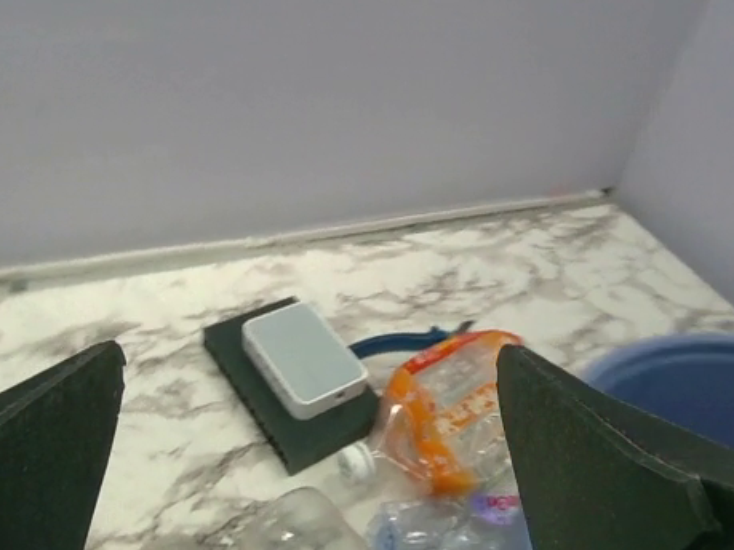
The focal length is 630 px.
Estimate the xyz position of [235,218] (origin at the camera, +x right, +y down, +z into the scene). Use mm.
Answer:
(-149, -64, 708)

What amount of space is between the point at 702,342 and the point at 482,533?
0.875 ft

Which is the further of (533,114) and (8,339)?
(533,114)

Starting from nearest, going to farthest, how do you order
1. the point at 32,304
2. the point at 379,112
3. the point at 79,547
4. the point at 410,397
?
the point at 79,547
the point at 410,397
the point at 32,304
the point at 379,112

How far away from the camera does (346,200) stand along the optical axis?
758 mm

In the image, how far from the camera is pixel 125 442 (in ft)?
1.634

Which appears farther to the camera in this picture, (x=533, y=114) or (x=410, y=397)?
(x=533, y=114)

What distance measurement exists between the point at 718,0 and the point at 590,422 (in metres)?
0.857

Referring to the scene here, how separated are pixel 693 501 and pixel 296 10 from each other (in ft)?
1.926

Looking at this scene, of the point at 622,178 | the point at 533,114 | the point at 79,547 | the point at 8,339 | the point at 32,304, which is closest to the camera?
the point at 79,547

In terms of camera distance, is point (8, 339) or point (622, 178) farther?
point (622, 178)

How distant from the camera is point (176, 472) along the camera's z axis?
0.486 m

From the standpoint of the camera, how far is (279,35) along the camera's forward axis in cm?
59.0

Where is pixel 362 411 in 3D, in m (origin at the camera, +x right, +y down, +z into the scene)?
(-0.004, 0.116, 0.530)

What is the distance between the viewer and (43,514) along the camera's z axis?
10.6 cm

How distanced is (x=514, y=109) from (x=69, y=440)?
28.95 inches

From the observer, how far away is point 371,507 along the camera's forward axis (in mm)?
492

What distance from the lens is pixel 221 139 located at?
0.636m

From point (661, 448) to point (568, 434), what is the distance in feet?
0.069

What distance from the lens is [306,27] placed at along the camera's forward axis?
59.4cm

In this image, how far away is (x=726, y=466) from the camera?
78 mm

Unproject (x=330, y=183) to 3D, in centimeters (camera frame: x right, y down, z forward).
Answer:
(-4.3, -10.7, 73.0)

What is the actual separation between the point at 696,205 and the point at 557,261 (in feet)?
0.737
